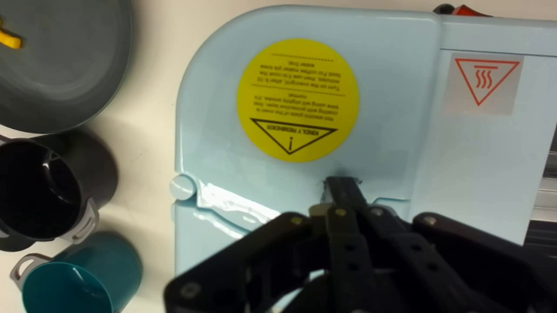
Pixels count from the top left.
The round yellow sticker at 298,100 is roughly 0.066 m across.
Of the two, the black pot at 39,187 and the round yellow sticker at 298,100, the farther is the black pot.
The depth of the teal pot at 70,282 is 0.438 m.
